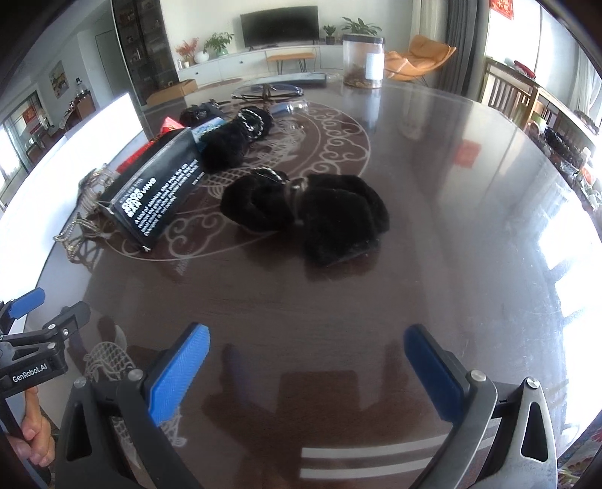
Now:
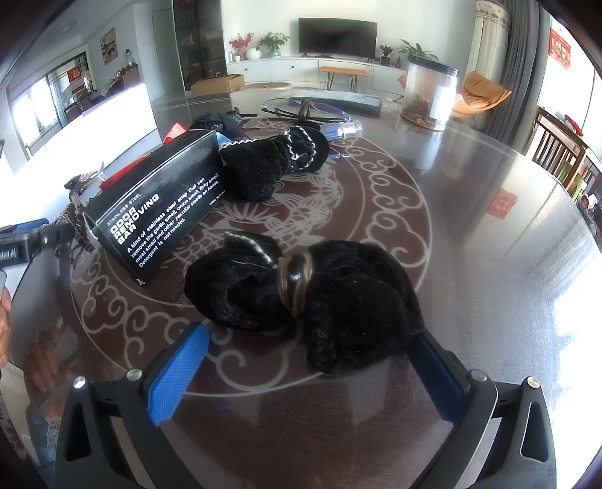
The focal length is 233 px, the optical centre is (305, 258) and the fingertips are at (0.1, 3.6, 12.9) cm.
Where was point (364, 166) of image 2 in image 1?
[316, 122]
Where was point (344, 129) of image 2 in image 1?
[292, 104]
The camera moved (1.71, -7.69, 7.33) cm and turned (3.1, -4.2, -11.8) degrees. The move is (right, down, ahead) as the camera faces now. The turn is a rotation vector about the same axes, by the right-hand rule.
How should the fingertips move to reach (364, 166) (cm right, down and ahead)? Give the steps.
Match in image 1: (316, 122)
Lens distortion: too large to triangulate
Depth by eye ≈ 20.6 cm
Right of the camera ≈ 5.7 cm
Down from the camera ≈ -8.9 cm
Offset = (right, down, depth) - fingertips = (5.7, -8.9, 20.6) - (0.1, 3.6, 12.9) = (5.6, -12.5, 7.7) cm
Between the fingers? no
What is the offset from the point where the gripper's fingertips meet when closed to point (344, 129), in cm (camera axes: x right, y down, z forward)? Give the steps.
Match in image 1: (292, 104)
Lens distortion: too large to triangulate
Depth by eye ≈ 21.7 cm
Right of the camera ≈ 4.1 cm
Down from the camera ≈ -13.7 cm
Offset = (right, down, depth) - fingertips = (4.1, -13.7, 21.7) - (0.1, 3.6, 12.9) = (4.0, -17.3, 8.8) cm
Between the fingers? no
